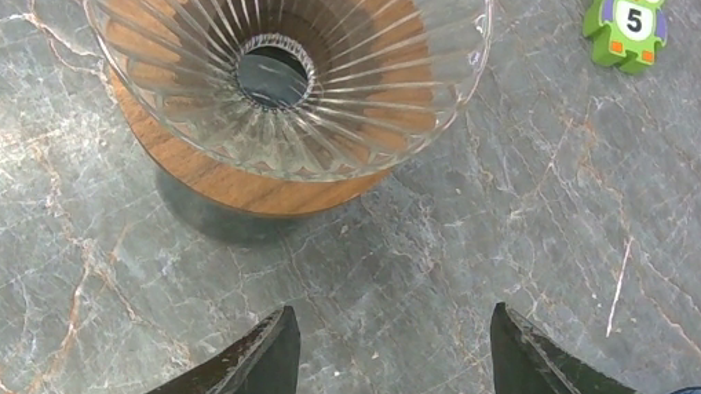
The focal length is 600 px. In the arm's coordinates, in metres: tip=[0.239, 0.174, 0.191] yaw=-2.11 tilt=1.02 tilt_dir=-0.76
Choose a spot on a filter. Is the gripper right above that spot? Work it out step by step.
Filter: pixel (292, 32)
Where the gripper would land: (285, 314)
Gap right in the image ≈ -0.020 m
Gap up in the image ≈ 0.095 m
Image right, in the arm's axes = (cos(yaw), sin(yaw)) = (cos(-2.11), sin(-2.11)) = (-0.513, -0.858)
Image up, in the arm's axes = (-sin(yaw), cos(yaw)) = (0.858, -0.513)
Move = gap right × image right + gap up × image up = -0.020 × (-0.513, -0.858) + 0.095 × (0.858, -0.513) = (0.092, -0.032) m
New position = tip + move = (0.239, 0.174) + (0.092, -0.032) = (0.331, 0.142) m
Length of the move = √(0.092² + (-0.032)²) = 0.097 m
Lined up (within 0.02 m)? 0.097 ≥ 0.02, so no
